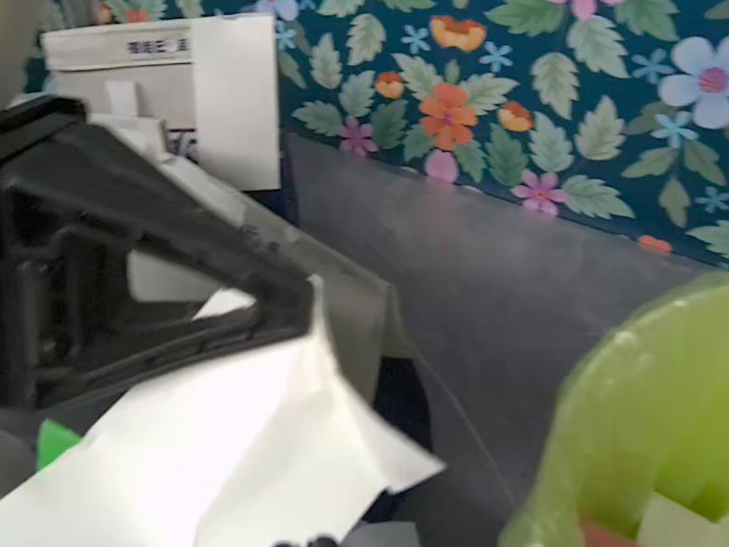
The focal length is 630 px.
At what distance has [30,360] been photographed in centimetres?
14.5

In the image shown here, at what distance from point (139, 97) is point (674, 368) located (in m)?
0.441

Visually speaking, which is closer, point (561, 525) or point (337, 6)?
point (561, 525)

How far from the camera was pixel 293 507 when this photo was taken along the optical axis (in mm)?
154

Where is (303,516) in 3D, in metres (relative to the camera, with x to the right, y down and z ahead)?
(-0.015, 0.053, 0.154)

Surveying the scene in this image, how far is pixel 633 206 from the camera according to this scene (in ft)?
2.403

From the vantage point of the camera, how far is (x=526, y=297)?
26.42 inches

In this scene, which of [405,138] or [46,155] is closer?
[46,155]

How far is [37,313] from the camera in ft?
0.469

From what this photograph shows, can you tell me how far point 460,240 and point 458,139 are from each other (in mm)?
128

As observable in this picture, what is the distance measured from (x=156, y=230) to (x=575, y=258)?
63.3cm

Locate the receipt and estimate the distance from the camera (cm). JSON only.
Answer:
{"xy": [137, 545], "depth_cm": 15.3}

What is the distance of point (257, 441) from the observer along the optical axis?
0.495 ft

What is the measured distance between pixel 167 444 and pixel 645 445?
22.1 centimetres

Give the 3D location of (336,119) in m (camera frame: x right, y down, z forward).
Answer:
(-0.041, -0.198, 0.842)

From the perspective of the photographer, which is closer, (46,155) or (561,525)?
(46,155)

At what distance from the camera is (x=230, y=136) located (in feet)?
1.736

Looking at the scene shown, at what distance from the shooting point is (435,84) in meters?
0.747
